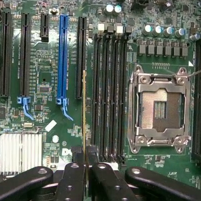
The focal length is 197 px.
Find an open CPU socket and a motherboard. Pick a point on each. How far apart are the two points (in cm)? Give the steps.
Open CPU socket: pixel (159, 108), depth: about 23.0 cm
Motherboard: pixel (40, 70), depth: about 21.8 cm
Offset across the image: about 14.4 cm
Depth offset = 23.0 - 21.8 = 1.2 cm
Distance = sqrt(offset across the image^2 + depth offset^2) = sqrt(14.4^2 + 1.2^2) = 14.4 cm
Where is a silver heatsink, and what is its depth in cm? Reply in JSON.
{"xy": [18, 152], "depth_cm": 21.0}
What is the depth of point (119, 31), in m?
0.206
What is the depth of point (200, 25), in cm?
23.6
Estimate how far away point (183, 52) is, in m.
0.227
